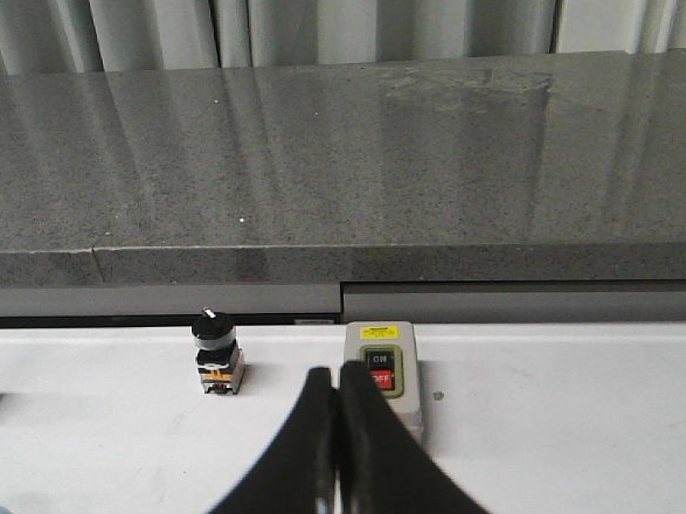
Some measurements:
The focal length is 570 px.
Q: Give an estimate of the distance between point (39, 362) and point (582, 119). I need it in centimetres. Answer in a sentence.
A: The distance of point (39, 362) from point (582, 119) is about 66.9 cm.
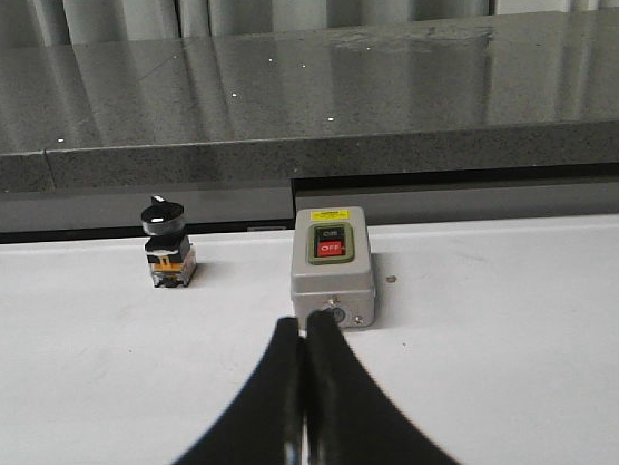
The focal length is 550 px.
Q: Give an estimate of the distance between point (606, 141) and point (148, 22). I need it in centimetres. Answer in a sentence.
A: The distance of point (606, 141) from point (148, 22) is about 85.1 cm.
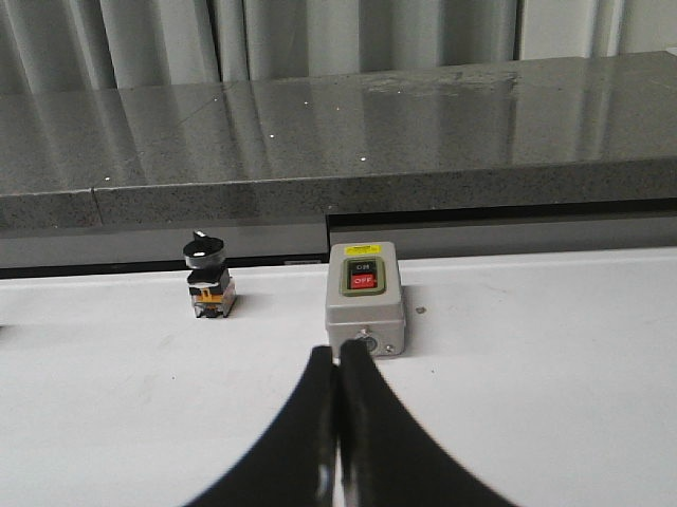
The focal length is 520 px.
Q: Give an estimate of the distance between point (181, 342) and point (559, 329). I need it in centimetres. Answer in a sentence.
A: The distance of point (181, 342) from point (559, 329) is about 30.4 cm.
